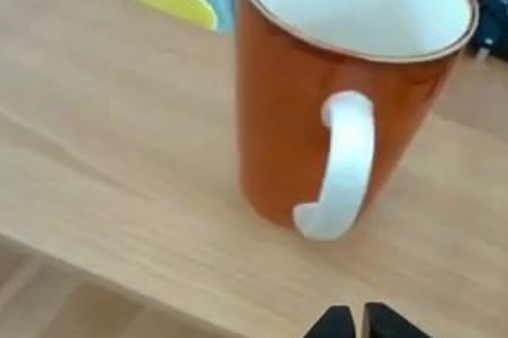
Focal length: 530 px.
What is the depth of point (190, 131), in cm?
30.5
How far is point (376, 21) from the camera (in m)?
0.224
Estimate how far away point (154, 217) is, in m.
0.265
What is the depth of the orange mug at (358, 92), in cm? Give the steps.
Physical size ≈ 8.2 cm
Endpoints: (237, 92), (437, 92)
Size in pixels = 437 − 237 = 200 px
Depth = focal length × physical size ÷ size in pixels = 530 × 8.2 ÷ 200 = 21.7 cm
